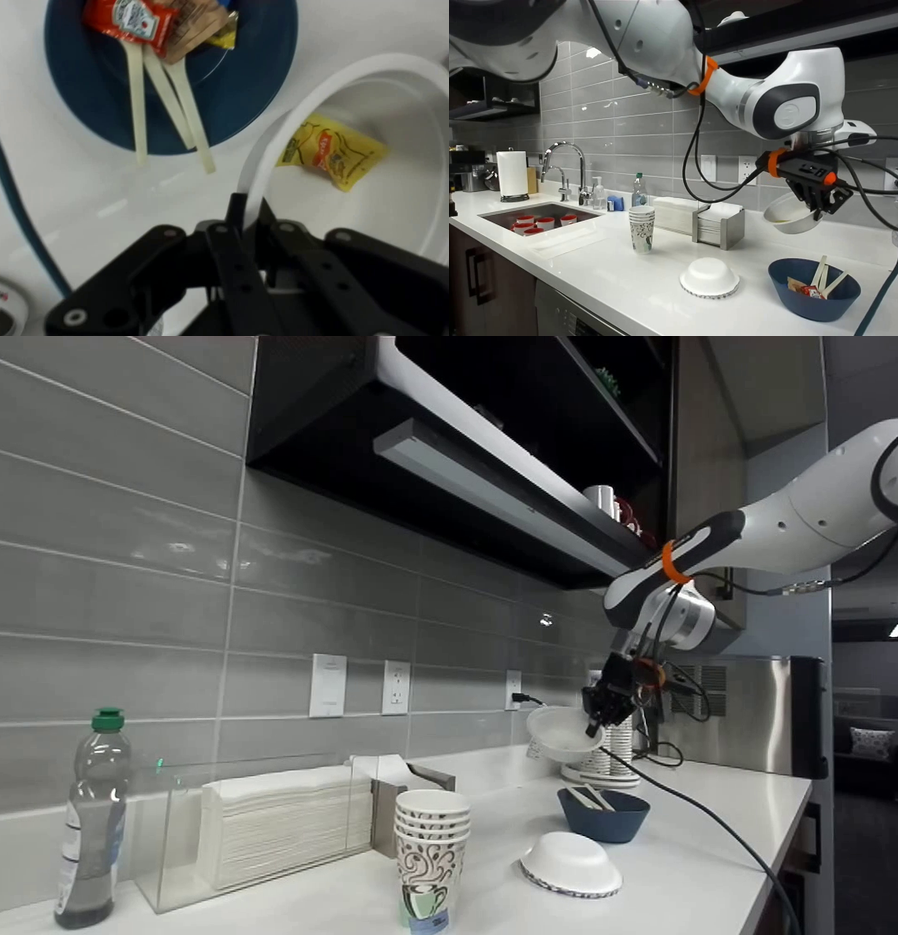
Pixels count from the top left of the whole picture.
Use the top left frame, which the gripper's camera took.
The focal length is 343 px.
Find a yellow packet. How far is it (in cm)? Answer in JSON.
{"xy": [333, 151], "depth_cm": 20.5}
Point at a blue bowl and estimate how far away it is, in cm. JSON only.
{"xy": [250, 98], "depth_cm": 29.1}
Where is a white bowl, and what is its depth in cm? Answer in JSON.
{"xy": [395, 210], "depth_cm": 20.6}
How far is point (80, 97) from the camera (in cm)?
26.8
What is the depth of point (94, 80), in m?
0.283
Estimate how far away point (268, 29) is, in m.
0.269
